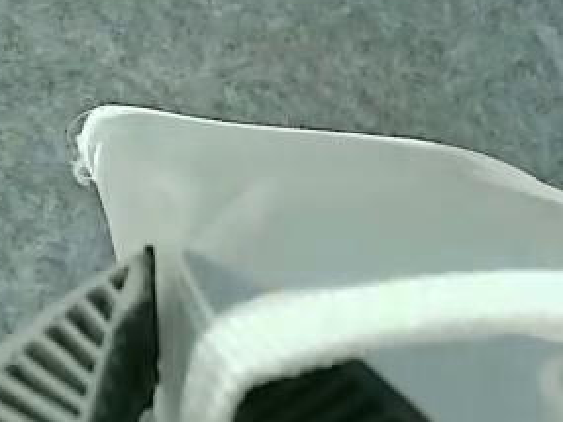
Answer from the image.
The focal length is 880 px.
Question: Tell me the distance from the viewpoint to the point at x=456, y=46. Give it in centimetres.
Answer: 36.1

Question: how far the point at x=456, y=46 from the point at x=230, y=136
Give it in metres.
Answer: 0.112

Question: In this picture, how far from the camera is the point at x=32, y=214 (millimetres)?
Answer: 281

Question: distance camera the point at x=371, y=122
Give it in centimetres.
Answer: 33.7

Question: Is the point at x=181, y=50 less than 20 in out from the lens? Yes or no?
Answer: yes

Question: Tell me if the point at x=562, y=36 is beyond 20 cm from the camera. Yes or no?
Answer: yes

